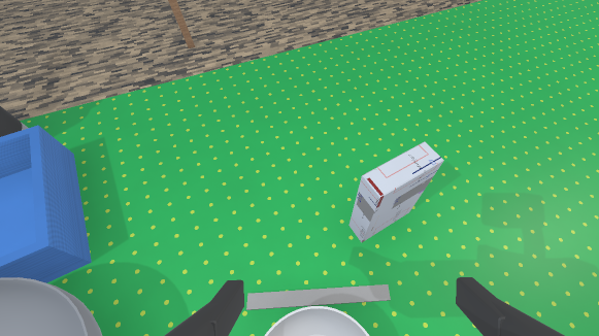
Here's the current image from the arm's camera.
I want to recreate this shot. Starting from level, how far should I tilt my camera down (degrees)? 56
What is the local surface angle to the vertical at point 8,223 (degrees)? 90
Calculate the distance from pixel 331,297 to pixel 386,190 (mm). 107
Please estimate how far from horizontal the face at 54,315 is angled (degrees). 38
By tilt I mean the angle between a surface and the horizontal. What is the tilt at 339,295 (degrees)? 0
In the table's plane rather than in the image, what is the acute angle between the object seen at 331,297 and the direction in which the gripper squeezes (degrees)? 3
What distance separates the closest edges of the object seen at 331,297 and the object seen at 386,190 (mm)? 38
